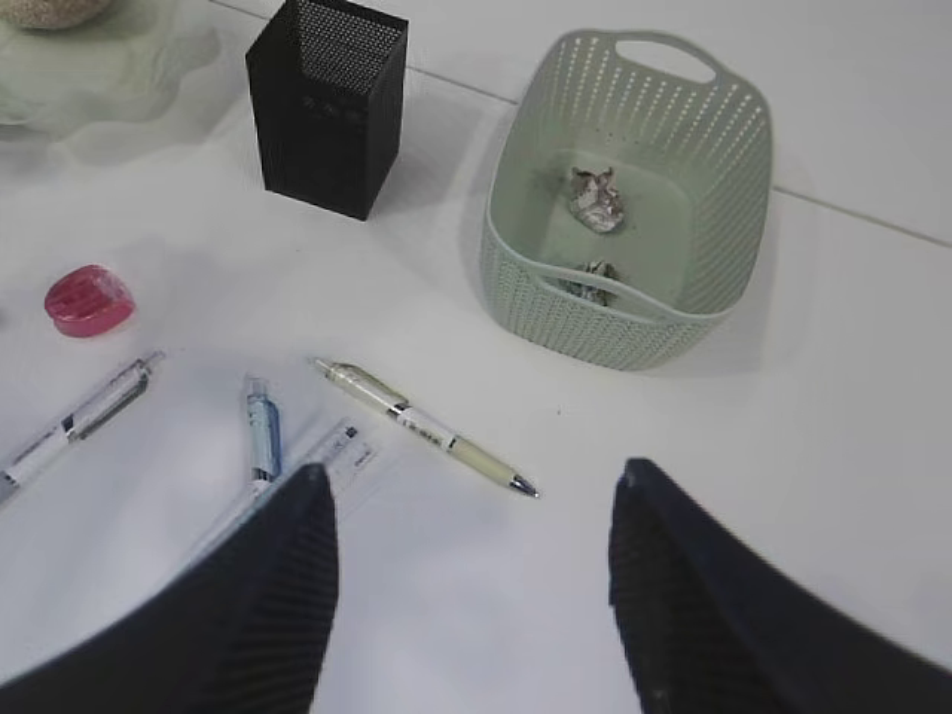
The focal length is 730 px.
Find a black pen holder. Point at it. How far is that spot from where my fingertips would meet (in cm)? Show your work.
Where the fingertips would meet: pixel (470, 481), depth ≈ 12.1 cm
Black pen holder: pixel (329, 60), depth ≈ 47.2 cm
Forward = object depth - fingertip depth = 47.2 - 12.1 = 35.1 cm
Right of the fingertips ≈ -9.4 cm
Down from the fingertips ≈ -19.8 cm
Total distance = sqrt(forward^2 + right^2 + down^2) = sqrt(35.1^2 + (-9.4)^2 + (-19.8)^2) = 41.4 cm
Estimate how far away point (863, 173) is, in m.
0.583
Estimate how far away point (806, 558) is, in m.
0.408
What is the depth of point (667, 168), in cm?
54.0
